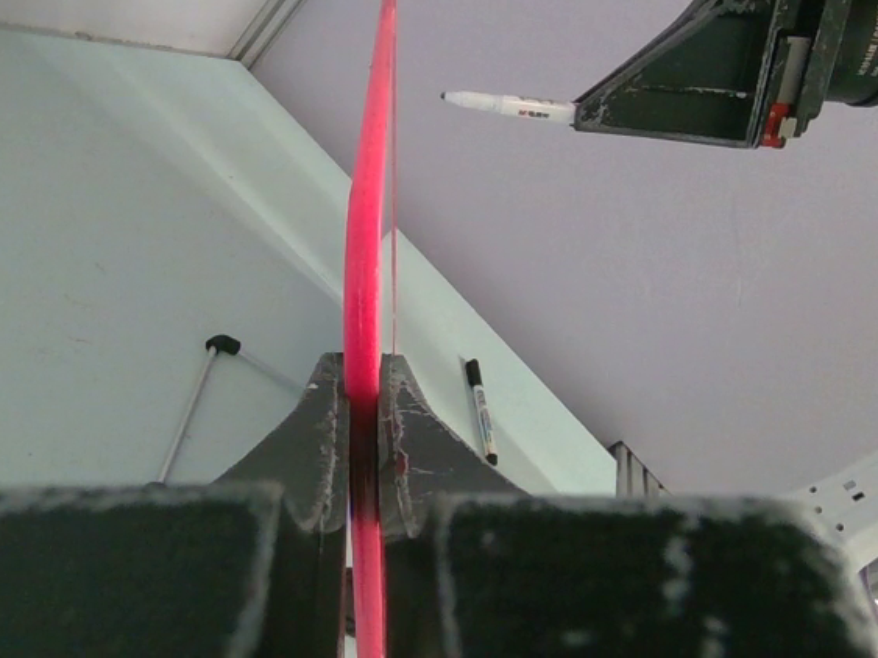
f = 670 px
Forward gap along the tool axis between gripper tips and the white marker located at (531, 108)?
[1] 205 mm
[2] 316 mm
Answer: 1
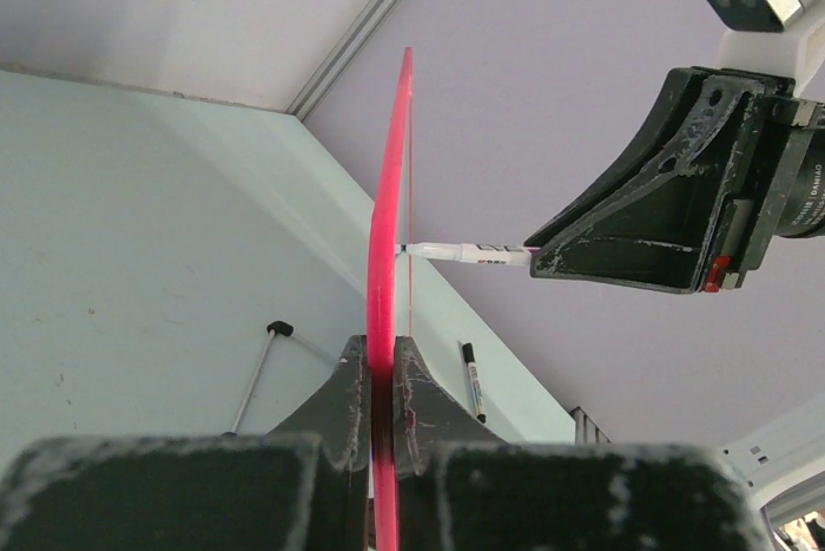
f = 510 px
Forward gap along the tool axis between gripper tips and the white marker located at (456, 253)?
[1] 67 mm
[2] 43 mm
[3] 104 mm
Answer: 3
